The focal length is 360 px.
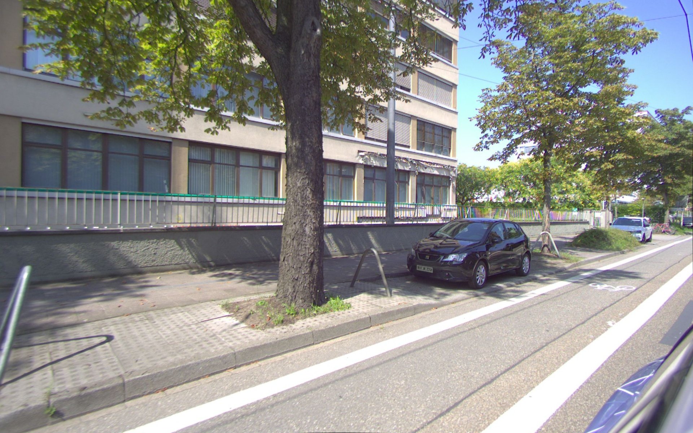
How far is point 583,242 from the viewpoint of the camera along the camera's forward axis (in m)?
16.5

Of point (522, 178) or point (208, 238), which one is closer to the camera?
point (208, 238)

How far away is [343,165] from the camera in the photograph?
948 inches

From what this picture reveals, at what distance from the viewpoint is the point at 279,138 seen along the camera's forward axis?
2009 centimetres

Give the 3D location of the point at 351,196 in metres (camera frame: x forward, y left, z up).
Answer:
(24.49, -0.63, 1.02)

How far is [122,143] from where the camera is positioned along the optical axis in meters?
15.6

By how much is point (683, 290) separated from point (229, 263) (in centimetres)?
958

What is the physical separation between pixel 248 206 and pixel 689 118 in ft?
116

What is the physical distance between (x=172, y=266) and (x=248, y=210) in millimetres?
2242

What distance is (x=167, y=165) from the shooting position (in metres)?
16.7

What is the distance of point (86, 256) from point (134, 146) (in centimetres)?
1055

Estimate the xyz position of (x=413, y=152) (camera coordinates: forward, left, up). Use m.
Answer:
(27.96, -5.56, 4.54)

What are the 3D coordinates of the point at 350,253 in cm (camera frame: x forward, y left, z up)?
(1151, -28, -127)

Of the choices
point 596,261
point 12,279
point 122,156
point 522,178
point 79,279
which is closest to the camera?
point 12,279

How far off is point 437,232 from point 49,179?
14.8 metres

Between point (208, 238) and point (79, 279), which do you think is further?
point (208, 238)

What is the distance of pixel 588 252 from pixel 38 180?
21271mm

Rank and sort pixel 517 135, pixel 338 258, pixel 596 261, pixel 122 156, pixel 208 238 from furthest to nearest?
pixel 122 156, pixel 517 135, pixel 596 261, pixel 338 258, pixel 208 238

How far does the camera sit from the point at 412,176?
28.1 metres

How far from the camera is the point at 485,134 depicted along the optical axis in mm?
12921

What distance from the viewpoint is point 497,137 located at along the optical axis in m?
13.1

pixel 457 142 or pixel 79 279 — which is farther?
pixel 457 142

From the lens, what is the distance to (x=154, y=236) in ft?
25.3
